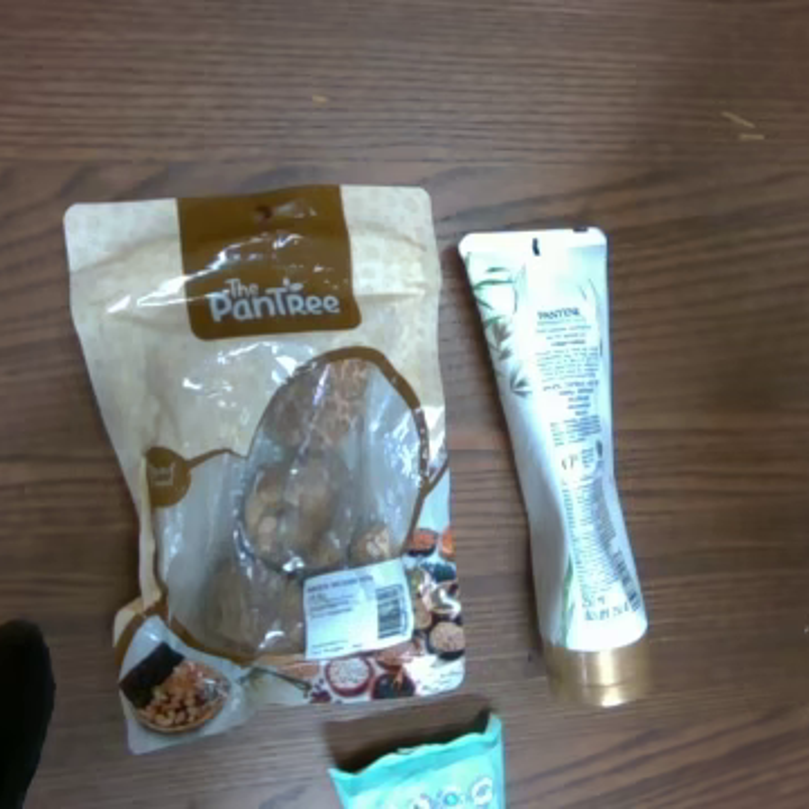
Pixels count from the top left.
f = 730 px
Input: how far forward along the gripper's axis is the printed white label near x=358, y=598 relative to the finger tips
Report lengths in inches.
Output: 6.9 inches
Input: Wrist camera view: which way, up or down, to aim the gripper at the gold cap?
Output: down
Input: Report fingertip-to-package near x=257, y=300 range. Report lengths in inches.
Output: 8.9 inches
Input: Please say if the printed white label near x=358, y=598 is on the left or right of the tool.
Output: left
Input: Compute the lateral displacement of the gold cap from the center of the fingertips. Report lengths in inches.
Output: 2.9 inches to the right
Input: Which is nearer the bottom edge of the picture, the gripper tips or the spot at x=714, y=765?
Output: the spot at x=714, y=765
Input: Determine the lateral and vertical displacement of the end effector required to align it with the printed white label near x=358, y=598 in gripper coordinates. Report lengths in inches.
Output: 1.1 inches to the left, 5.5 inches down
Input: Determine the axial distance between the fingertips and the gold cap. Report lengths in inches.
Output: 6.2 inches
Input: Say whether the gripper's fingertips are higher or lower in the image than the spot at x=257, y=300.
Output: lower
